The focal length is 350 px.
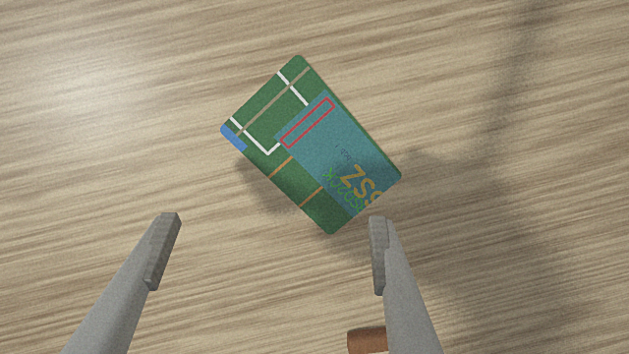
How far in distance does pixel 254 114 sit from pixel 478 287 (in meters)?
0.18

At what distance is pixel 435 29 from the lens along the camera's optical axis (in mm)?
167

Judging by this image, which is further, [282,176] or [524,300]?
[524,300]

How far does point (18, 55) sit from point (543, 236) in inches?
11.59

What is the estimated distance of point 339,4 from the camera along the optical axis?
0.519ft

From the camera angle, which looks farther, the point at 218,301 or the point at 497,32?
the point at 218,301

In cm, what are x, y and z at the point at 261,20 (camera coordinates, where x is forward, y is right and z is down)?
(15.7, -2.3, -7.0)

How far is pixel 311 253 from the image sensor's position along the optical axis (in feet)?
0.68

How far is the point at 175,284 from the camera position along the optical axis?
8.02 inches

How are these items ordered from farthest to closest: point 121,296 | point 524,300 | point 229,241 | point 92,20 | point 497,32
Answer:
point 524,300 > point 229,241 > point 497,32 > point 92,20 > point 121,296

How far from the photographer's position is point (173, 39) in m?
0.16

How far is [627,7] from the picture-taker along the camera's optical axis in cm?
17.3

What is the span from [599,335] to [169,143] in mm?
326

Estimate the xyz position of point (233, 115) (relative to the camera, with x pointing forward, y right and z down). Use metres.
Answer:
(0.171, -0.039, -0.030)

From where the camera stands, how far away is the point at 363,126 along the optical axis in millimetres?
181

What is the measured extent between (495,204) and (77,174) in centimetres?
22.7

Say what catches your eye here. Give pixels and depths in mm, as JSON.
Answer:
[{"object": "card", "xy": [311, 147], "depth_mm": 181}, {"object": "plug", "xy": [368, 341], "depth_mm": 224}]

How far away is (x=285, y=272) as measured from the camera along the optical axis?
8.24 inches
